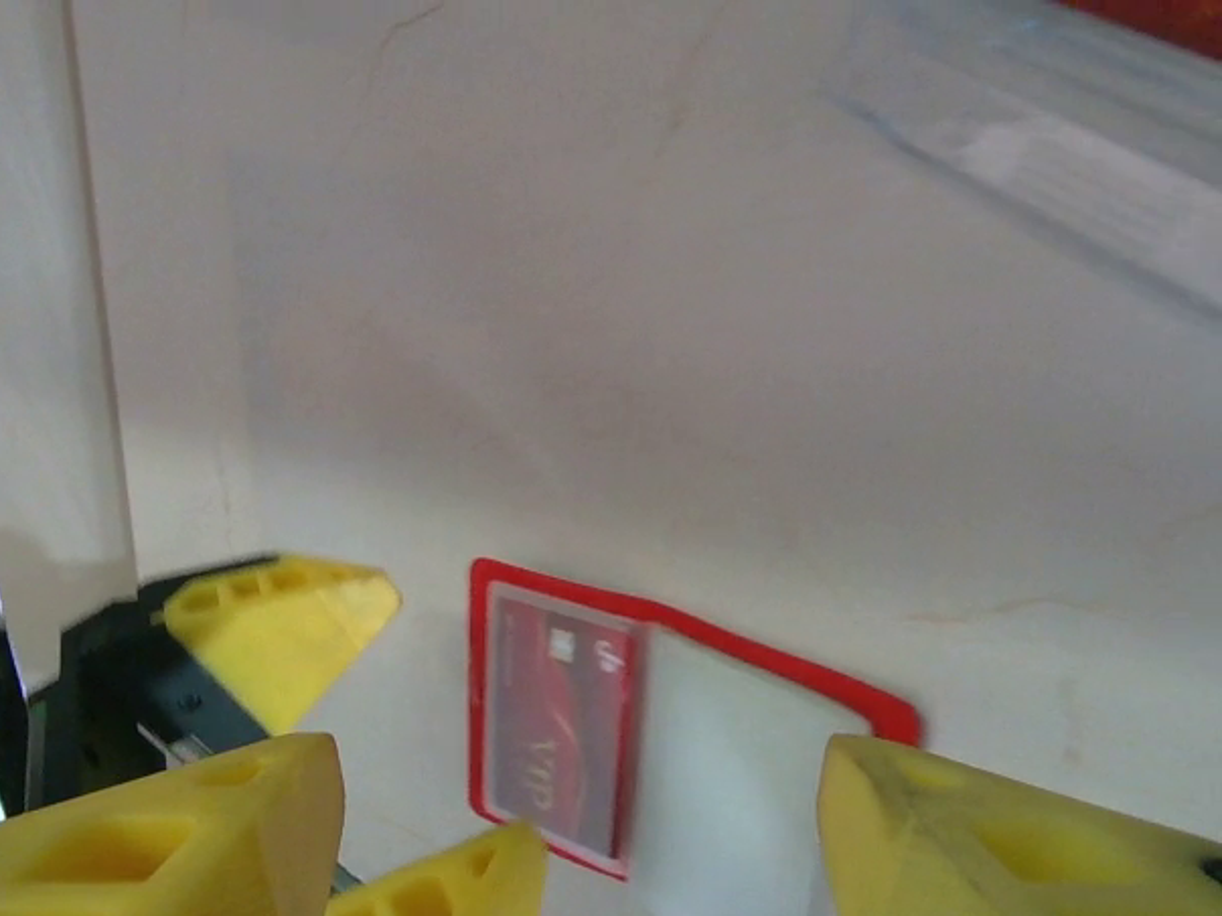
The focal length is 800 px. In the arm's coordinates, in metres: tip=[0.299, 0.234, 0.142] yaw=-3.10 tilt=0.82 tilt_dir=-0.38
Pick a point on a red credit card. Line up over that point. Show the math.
Red credit card: pixel (558, 714)
Going straight down, the gripper lands at: (969, 568)
Gap right in the picture ~ -0.124 m
Gap up in the picture ~ -0.073 m
Picture right, in the arm's axes = (cos(yaw), sin(yaw)) = (cos(-3.10), sin(-3.10)) = (-0.999, -0.042)
Picture up, in the arm's axes = (-sin(yaw), cos(yaw)) = (0.042, -0.999)
Move = gap right * picture right + gap up * picture up = -0.124 * (-0.999, -0.042) + (-0.073) * (0.042, -0.999) = (0.121, 0.078) m
New position = tip + move = (0.299, 0.234) + (0.121, 0.078) = (0.420, 0.312) m
Distance to move = sqrt(0.121**2 + 0.078**2) = 0.144 m
Already lined up (within 0.02 m)? 0.144 >= 0.02, so no
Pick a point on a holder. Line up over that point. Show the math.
Holder: pixel (736, 659)
Going straight down, the gripper lands at: (969, 568)
Gap right in the picture ~ -0.062 m
Gap up in the picture ~ -0.039 m
Picture right, in the arm's axes = (cos(yaw), sin(yaw)) = (cos(-3.10), sin(-3.10)) = (-0.999, -0.042)
Picture up, in the arm's axes = (-sin(yaw), cos(yaw)) = (0.042, -0.999)
Move = gap right * picture right + gap up * picture up = -0.062 * (-0.999, -0.042) + (-0.039) * (0.042, -0.999) = (0.060, 0.042) m
New position = tip + move = (0.299, 0.234) + (0.060, 0.042) = (0.359, 0.276) m
Distance to move = sqrt(0.060**2 + 0.042**2) = 0.073 m
Already lined up (within 0.02 m)? 0.073 >= 0.02, so no
